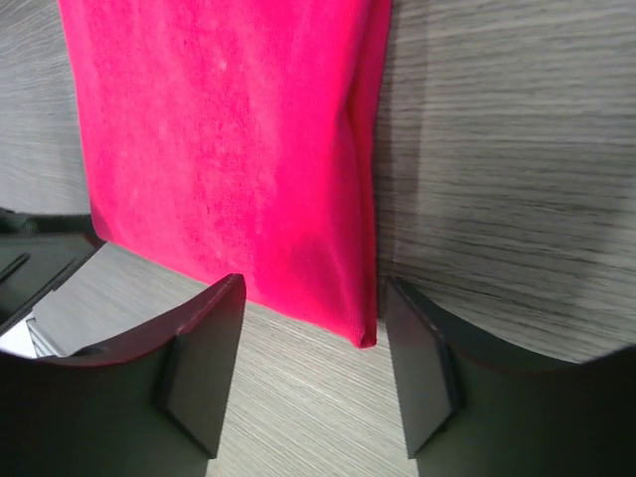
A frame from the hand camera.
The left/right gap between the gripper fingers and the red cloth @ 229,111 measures 0.04 m to the left.
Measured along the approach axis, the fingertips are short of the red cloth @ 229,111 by 0.06 m.
